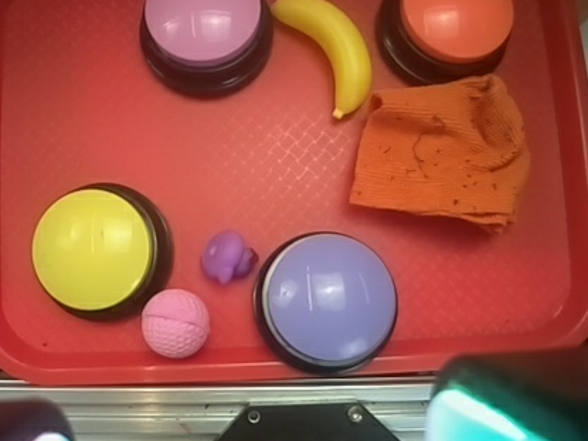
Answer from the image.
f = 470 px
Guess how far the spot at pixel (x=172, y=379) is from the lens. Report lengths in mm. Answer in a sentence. Its depth is about 276 millimeters.
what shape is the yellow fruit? long and curved
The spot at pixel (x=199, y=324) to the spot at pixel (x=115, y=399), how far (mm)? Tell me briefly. Straight line: 78 millimeters.
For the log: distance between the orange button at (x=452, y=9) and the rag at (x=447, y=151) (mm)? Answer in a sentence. I get 88 millimeters.
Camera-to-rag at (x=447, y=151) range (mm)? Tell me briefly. Estimated at 298 millimeters.
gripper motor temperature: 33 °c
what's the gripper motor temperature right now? the gripper motor is at 33 °c.
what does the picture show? it's a view from above of a red tray with colorful buttons, a cloth and a few small toys on it.
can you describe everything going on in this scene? a red tray holds four round push buttons with black bases, in pinkish purple, orange, yellow and bluish purple. there's also a toy banana, a crumpled orange cloth, a small purple duck-like toy and a pink textured ball. parts of the gripper show along the bottom edge, with a teal glow on the right side.
